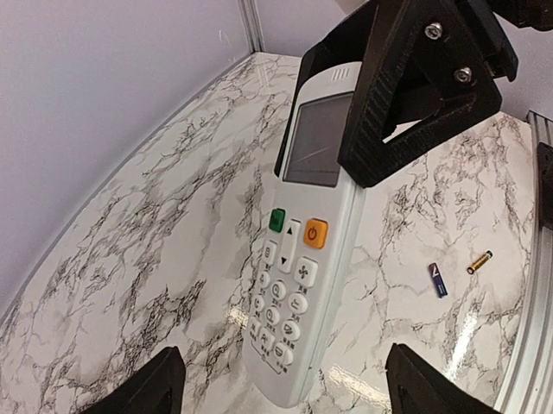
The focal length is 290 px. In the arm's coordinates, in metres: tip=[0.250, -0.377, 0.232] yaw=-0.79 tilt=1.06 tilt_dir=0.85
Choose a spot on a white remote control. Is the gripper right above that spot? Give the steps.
White remote control: at (315, 216)
Spot straight below the gripper: (287, 366)
Offset right in the image ≈ 0.015 m
Offset up in the image ≈ 0.047 m
Image right, in the arm's axes = (cos(yaw), sin(yaw)) = (cos(-0.79), sin(-0.79)) = (0.704, -0.710)
Image up, in the arm's axes = (-sin(yaw), cos(yaw)) = (0.710, 0.704)
Move = offset right · image right + offset up · image up = 0.015 · (0.704, -0.710) + 0.047 · (0.710, 0.704) = (0.044, 0.022) m
Target = tip + move = (0.250, -0.377) + (0.044, 0.022) = (0.294, -0.355) m
Distance to move = √(0.044² + 0.022²) = 0.049 m
Lined up (within 0.02 m)? 0.049 ≥ 0.02, so no
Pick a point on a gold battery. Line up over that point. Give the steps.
Gold battery: at (488, 254)
Spot straight below the gripper: (287, 366)
Offset right in the image ≈ 0.235 m
Offset up in the image ≈ 0.123 m
Image right, in the arm's axes = (cos(yaw), sin(yaw)) = (cos(-0.79), sin(-0.79)) = (0.704, -0.710)
Image up, in the arm's axes = (-sin(yaw), cos(yaw)) = (0.710, 0.704)
Move = offset right · image right + offset up · image up = 0.235 · (0.704, -0.710) + 0.123 · (0.710, 0.704) = (0.253, -0.080) m
Target = tip + move = (0.250, -0.377) + (0.253, -0.080) = (0.503, -0.457) m
Distance to move = √(0.253² + (-0.080)²) = 0.265 m
Lined up to begin with (within 0.02 m)? 0.265 ≥ 0.02, so no
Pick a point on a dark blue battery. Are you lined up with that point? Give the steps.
Dark blue battery: at (435, 272)
Spot straight below the gripper: (287, 366)
Offset right in the image ≈ 0.153 m
Offset up in the image ≈ 0.113 m
Image right, in the arm's axes = (cos(yaw), sin(yaw)) = (cos(-0.79), sin(-0.79)) = (0.704, -0.710)
Image up, in the arm's axes = (-sin(yaw), cos(yaw)) = (0.710, 0.704)
Move = offset right · image right + offset up · image up = 0.153 · (0.704, -0.710) + 0.113 · (0.710, 0.704) = (0.188, -0.029) m
Target = tip + move = (0.250, -0.377) + (0.188, -0.029) = (0.438, -0.406) m
Distance to move = √(0.188² + (-0.029)²) = 0.190 m
Lined up (within 0.02 m)? 0.190 ≥ 0.02, so no
